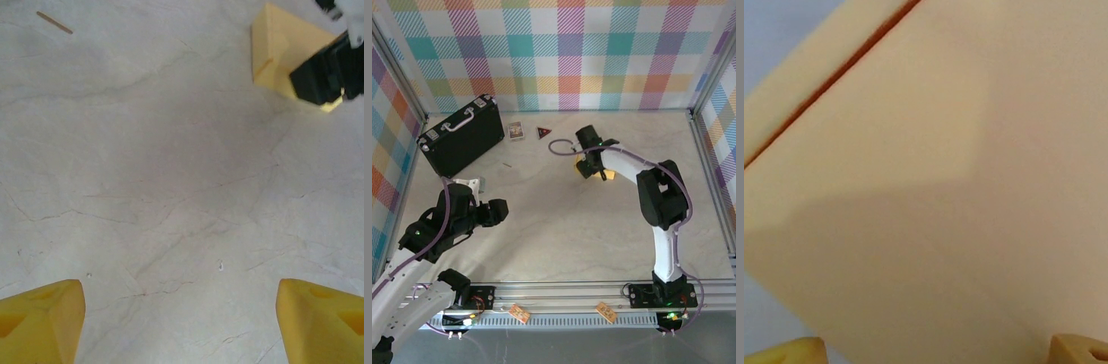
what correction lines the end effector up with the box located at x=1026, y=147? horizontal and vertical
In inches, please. right: 0.7, then up: 1.7
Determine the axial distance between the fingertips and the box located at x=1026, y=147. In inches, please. 0.6
